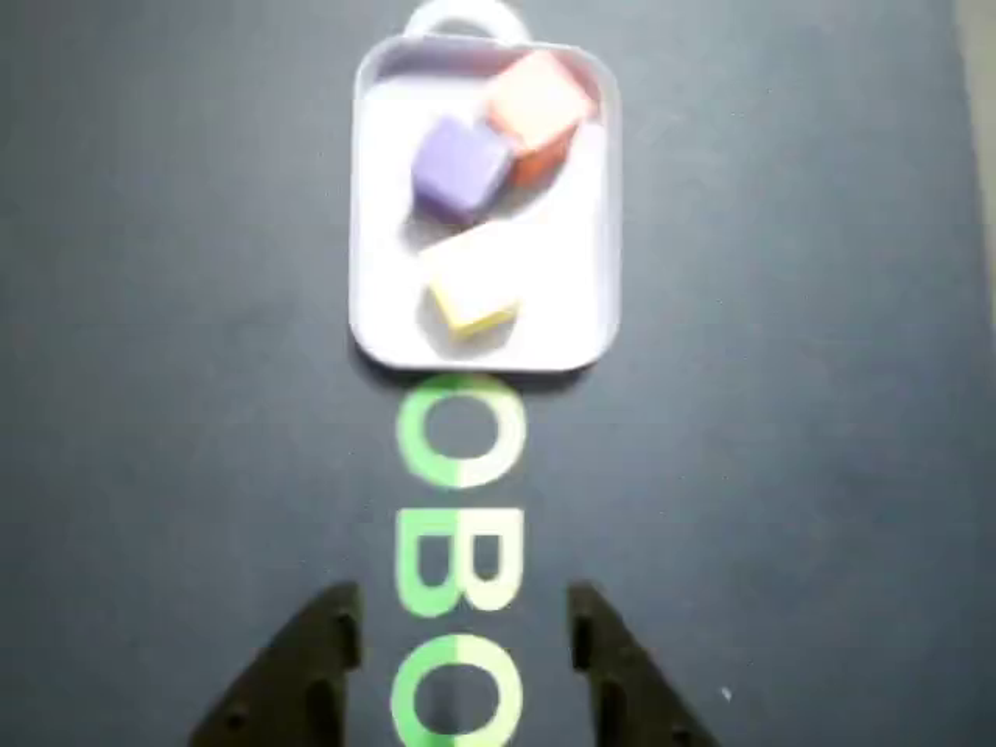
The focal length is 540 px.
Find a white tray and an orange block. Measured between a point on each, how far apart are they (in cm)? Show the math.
White tray: pixel (599, 234), depth ≈ 18.5 cm
Orange block: pixel (536, 101), depth ≈ 16.8 cm
Difference across the image ≈ 4.3 cm
Depth difference = 18.5 - 16.8 = 1.7 cm
Distance = √(difference across the image² + depth difference²) = √(4.3² + 1.7²) = 4.6 cm
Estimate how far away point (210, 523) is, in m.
0.16
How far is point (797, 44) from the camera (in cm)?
20.0
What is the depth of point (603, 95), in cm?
18.4
